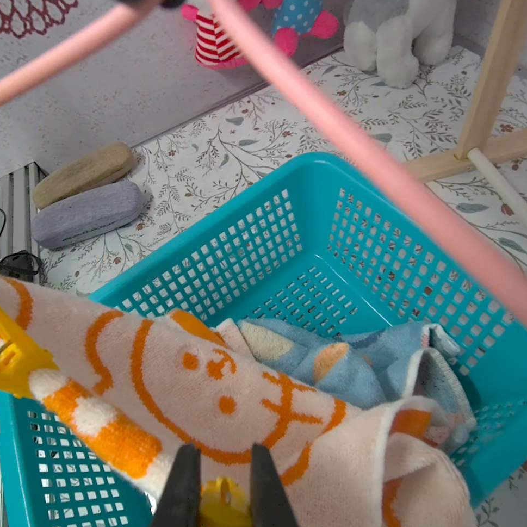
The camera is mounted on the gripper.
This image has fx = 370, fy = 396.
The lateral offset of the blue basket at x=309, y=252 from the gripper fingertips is 3.7 in to the right.
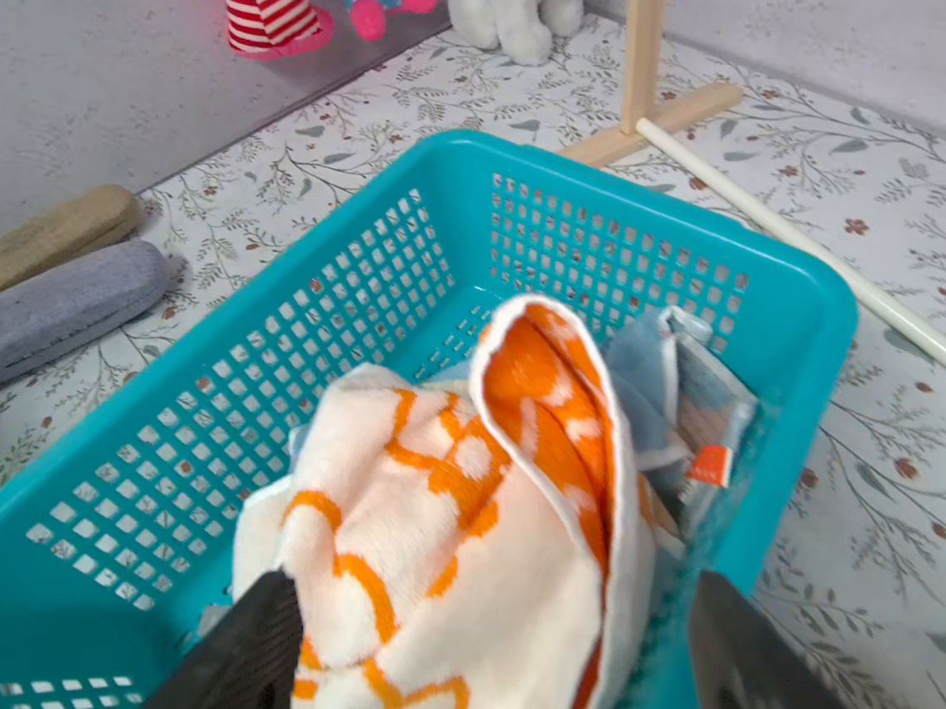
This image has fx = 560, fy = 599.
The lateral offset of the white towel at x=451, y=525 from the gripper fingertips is 0.7 in to the left.
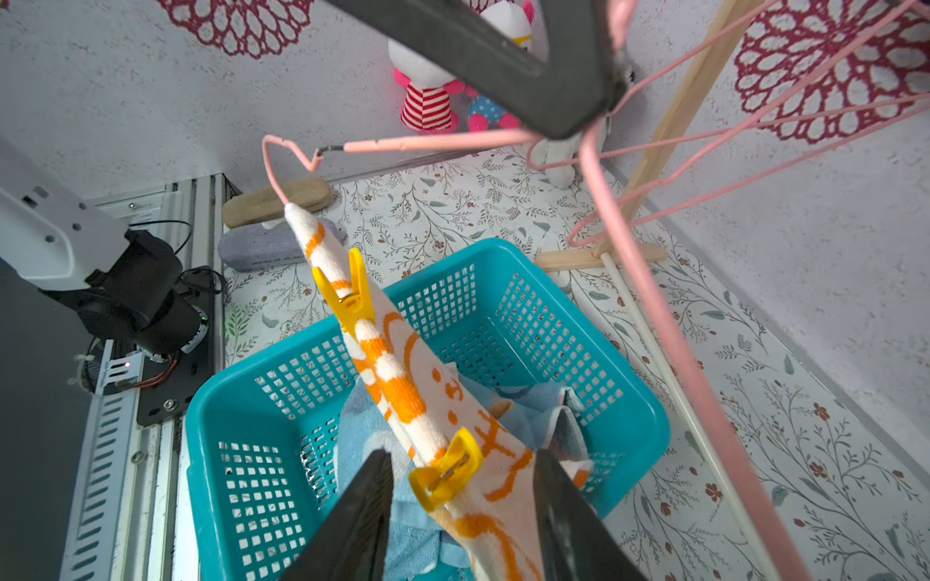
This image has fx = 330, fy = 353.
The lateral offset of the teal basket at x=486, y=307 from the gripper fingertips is 1.2 in to the right.
